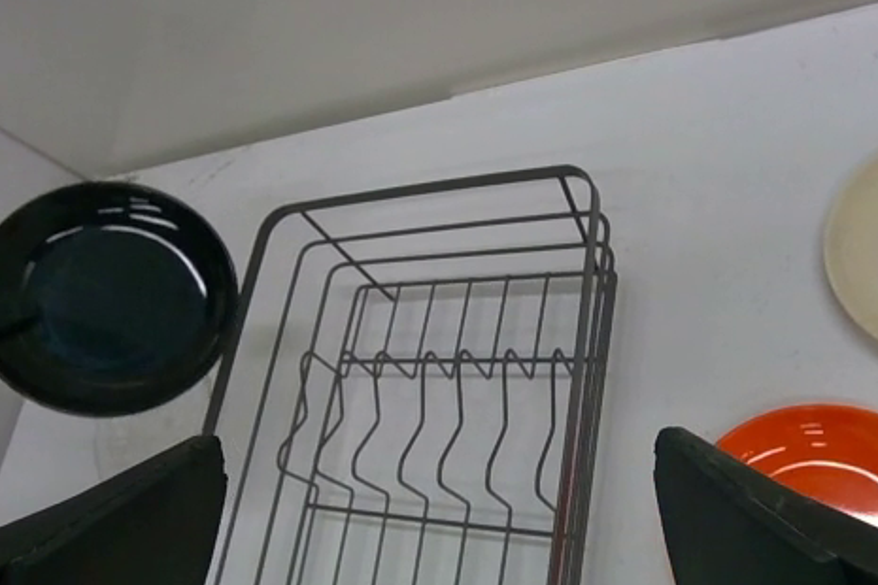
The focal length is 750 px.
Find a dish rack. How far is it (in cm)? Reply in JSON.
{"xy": [405, 410], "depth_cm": 54.3}
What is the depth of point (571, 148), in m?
0.558
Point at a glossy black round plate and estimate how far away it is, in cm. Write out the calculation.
Pixel: (127, 278)
Edge pixels: (94, 182), (118, 414)
Apparent span = √((118 - 94)² + (414 - 182)²) = 233 px
Physical span ≈ 14.5 cm
Distance from the camera = focal length × physical span / apparent span = 750 × 14.5 / 233 = 46.7 cm
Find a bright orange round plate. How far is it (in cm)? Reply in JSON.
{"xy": [858, 459], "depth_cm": 38.4}
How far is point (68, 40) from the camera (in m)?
0.658
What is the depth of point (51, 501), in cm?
70.6
